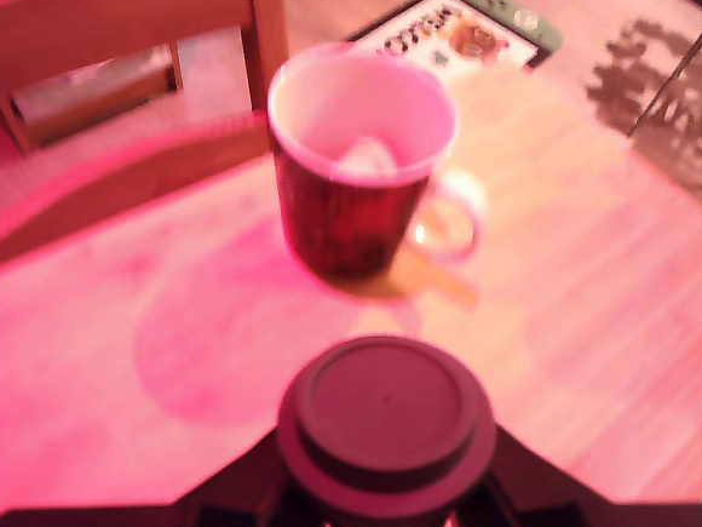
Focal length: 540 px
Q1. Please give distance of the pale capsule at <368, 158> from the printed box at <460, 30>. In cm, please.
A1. 161.2 cm.

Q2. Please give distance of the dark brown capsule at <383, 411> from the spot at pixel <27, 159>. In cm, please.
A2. 137.3 cm.

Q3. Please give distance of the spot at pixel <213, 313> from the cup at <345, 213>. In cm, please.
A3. 8.2 cm.

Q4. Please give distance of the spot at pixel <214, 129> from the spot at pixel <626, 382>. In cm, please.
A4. 38.0 cm.

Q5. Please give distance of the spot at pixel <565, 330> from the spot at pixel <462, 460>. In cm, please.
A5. 21.9 cm.

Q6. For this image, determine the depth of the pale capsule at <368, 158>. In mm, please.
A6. 280 mm.

